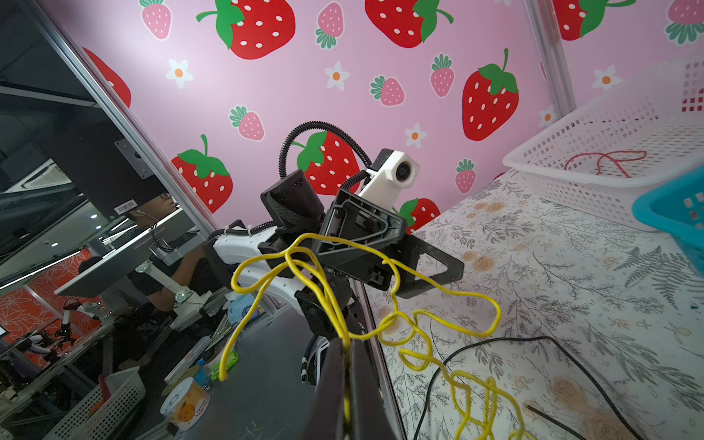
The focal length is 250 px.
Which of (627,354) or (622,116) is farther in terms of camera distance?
(622,116)

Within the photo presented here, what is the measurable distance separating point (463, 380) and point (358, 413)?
0.332 meters

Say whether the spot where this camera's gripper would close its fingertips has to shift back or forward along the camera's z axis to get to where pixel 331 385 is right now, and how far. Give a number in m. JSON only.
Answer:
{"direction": "back", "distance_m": 0.024}

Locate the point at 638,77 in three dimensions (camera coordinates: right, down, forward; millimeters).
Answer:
(563, -248, 478)

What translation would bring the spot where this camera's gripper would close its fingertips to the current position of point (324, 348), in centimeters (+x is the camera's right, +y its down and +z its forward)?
(-4.7, 20.7, 40.9)

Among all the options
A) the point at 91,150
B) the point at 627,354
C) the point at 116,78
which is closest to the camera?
the point at 627,354

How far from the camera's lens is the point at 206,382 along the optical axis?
0.611 meters

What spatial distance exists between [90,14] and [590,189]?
1.039 metres

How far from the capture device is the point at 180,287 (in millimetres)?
1114

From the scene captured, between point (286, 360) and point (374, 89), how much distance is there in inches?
25.70

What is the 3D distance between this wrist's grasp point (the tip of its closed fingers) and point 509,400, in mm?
292

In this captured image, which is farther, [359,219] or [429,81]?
[429,81]

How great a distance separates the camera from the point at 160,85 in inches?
24.04

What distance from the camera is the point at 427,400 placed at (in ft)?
1.053

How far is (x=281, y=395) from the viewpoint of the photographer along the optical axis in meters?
0.466

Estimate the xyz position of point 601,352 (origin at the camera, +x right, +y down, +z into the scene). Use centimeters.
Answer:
(27.3, 14.0, 26.5)

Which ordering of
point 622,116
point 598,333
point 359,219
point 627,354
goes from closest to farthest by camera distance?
point 359,219
point 627,354
point 598,333
point 622,116

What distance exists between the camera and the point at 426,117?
0.685 meters

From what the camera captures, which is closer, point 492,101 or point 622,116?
point 622,116

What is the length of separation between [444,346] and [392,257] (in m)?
0.192

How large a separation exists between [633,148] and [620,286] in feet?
1.100

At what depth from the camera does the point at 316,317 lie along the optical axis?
0.395 metres

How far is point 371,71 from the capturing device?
2.105ft

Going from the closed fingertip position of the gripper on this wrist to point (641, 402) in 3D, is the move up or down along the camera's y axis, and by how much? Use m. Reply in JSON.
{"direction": "down", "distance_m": 0.109}

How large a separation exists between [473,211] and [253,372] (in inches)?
25.15

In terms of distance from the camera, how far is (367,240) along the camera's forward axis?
0.199m

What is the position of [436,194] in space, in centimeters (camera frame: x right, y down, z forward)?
(26.8, -5.4, 74.5)
